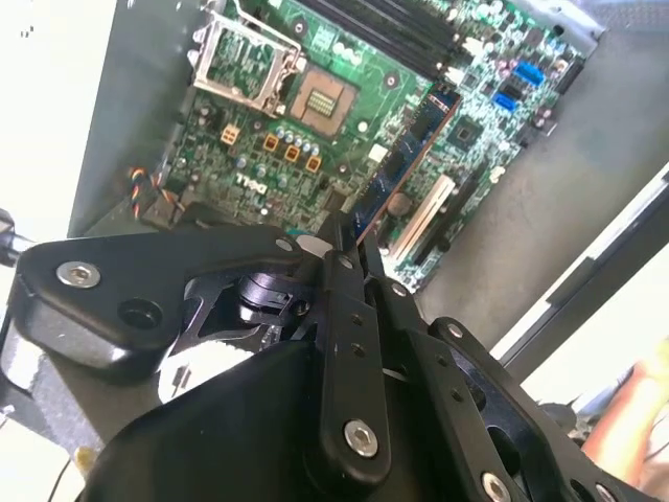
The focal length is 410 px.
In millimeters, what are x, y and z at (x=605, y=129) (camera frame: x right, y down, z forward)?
(173, -77, 260)

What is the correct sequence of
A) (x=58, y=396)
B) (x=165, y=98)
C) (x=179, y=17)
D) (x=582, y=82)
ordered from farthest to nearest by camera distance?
1. (x=582, y=82)
2. (x=165, y=98)
3. (x=179, y=17)
4. (x=58, y=396)

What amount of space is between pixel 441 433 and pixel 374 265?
72 millimetres

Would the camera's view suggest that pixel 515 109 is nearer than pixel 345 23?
No

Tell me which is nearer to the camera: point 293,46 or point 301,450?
point 301,450

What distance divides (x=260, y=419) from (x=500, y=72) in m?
0.309

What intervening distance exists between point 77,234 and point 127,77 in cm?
8.7

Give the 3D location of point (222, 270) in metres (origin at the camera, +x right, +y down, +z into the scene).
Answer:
(-0.026, 0.005, 0.096)

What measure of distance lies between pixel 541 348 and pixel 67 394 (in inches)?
9.09

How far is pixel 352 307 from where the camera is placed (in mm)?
98

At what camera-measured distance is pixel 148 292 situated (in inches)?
2.94

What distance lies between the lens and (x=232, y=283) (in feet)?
0.358

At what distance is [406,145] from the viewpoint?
143 mm

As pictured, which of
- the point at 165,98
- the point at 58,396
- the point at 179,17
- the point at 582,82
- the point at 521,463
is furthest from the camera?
the point at 582,82

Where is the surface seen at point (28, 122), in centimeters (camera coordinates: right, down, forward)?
(-13.3, -5.5, 17.8)

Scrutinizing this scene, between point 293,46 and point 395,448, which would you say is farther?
point 293,46

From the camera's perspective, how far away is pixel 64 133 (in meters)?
0.180

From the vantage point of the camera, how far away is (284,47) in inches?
11.16

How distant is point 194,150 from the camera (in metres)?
0.328

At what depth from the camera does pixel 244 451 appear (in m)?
0.061

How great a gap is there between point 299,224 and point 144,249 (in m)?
0.278

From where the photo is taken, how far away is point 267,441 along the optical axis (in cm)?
6.4

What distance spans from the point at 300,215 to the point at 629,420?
74.6cm
